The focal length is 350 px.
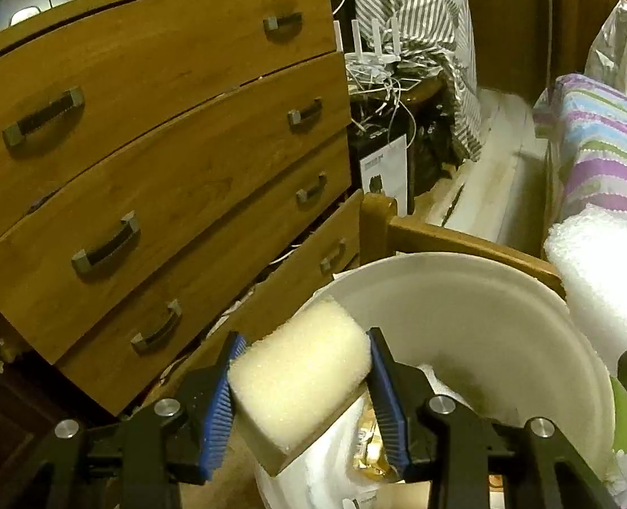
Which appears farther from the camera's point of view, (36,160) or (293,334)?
(36,160)

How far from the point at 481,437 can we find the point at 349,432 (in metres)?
0.313

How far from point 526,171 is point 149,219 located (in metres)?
1.531

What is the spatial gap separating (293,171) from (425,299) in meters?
0.481

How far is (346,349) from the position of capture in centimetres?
10.4

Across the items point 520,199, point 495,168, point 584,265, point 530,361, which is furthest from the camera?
point 495,168

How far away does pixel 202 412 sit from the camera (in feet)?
0.247

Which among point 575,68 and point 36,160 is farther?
point 575,68

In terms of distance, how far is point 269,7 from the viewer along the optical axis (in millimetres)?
490

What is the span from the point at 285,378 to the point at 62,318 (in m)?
0.421

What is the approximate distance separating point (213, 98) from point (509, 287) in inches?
18.51

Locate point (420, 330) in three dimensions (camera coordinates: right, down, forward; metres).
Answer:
(0.103, 0.072, 0.315)

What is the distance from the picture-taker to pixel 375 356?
104mm

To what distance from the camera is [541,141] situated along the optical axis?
153.0 centimetres

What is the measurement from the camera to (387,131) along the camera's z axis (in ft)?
3.030

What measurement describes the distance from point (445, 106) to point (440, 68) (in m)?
0.141

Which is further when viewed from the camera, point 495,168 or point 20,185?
point 495,168

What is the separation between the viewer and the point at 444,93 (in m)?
1.069

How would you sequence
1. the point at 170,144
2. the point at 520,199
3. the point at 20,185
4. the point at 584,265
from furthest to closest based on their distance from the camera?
1. the point at 520,199
2. the point at 170,144
3. the point at 20,185
4. the point at 584,265

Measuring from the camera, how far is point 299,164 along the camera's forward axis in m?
0.711

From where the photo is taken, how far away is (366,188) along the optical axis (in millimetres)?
958

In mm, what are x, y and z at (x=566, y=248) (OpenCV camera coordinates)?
(99, -3, 109)

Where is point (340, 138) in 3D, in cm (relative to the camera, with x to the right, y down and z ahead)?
(6.6, -28.4, 80.9)
